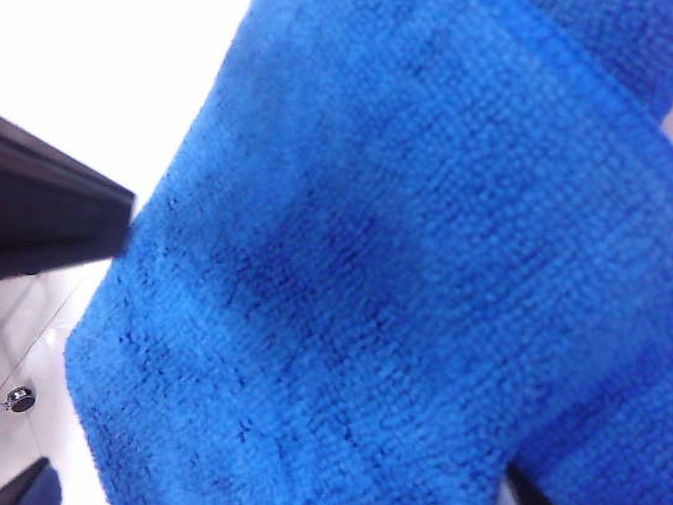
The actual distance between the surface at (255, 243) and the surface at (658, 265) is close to 79 mm.
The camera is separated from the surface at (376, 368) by 108 mm.
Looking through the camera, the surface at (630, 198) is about 86 mm away.
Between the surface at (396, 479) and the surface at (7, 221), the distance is 82 mm.
